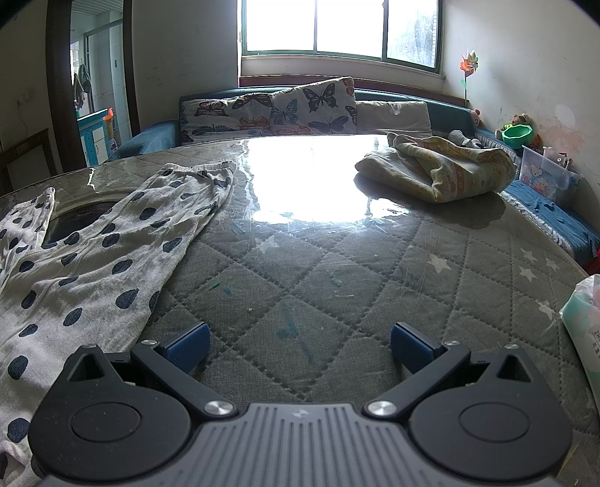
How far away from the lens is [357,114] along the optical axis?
65.81 inches

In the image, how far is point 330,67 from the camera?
2.137m

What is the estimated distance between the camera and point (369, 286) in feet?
0.609

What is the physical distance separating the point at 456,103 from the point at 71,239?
9.577 ft

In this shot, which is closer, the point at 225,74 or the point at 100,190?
the point at 100,190

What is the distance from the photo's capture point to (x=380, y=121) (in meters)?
1.683

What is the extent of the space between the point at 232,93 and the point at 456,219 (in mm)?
1790

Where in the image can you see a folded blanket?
[439,169]

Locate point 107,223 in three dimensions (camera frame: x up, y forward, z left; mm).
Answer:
(42, 255, 216)

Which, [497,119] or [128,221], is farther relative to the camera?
[497,119]

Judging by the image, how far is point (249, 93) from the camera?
1.588 meters

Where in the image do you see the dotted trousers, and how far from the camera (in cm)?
(113, 247), 21.5 cm

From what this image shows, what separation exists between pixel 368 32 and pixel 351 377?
3.066 meters

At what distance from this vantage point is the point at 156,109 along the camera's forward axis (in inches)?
62.69

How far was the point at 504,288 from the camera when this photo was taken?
0.182 metres

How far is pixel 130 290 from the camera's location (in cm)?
17.3

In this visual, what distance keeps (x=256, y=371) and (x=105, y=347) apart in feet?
0.312

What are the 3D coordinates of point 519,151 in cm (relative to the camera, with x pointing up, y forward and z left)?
(76.0, 138.3, -152.0)

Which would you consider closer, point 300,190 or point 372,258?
point 372,258
